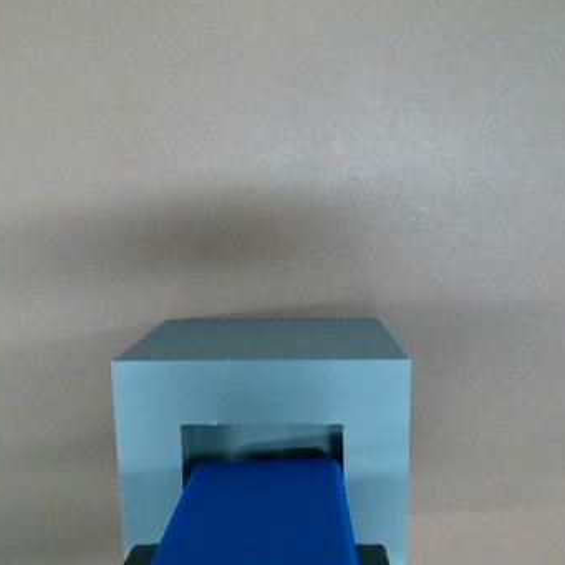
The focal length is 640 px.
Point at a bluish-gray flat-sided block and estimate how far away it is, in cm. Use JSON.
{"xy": [217, 390], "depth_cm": 19.1}
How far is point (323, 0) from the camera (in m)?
0.25
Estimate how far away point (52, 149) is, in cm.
25.7
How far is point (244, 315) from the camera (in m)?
0.27
